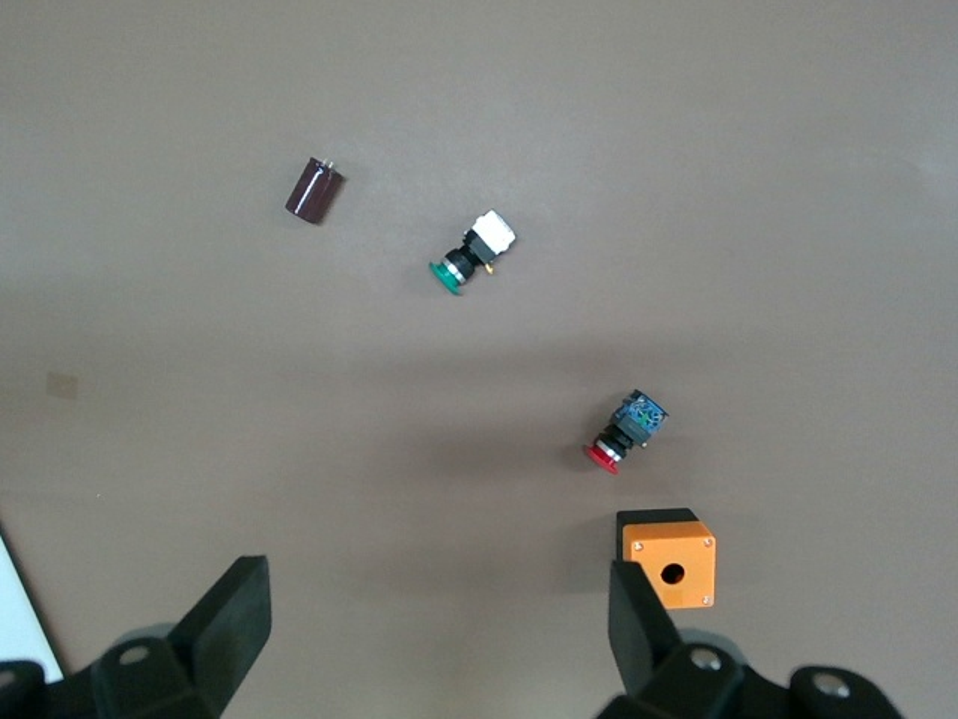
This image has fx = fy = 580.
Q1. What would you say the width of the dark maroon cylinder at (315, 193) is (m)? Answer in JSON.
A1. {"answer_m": 0.033}

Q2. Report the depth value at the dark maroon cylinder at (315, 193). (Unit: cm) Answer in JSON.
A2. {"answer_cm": 50.8}

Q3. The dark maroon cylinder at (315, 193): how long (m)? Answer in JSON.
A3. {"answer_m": 0.054}

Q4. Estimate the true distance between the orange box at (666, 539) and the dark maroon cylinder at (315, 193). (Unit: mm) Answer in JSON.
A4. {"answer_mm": 443}

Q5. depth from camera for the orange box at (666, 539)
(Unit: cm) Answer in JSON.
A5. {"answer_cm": 52.8}

